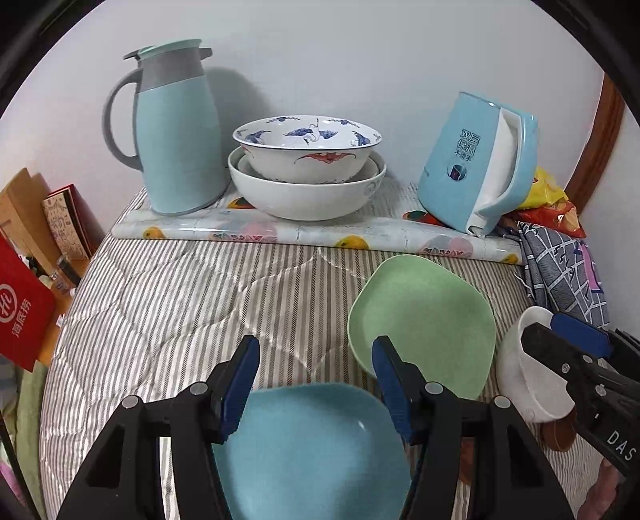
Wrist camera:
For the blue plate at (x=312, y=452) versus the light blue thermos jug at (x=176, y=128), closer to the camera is the blue plate.
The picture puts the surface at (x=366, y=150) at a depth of 224 mm.
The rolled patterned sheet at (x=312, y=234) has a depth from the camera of 265 mm.
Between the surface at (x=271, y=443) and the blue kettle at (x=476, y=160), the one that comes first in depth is the surface at (x=271, y=443).
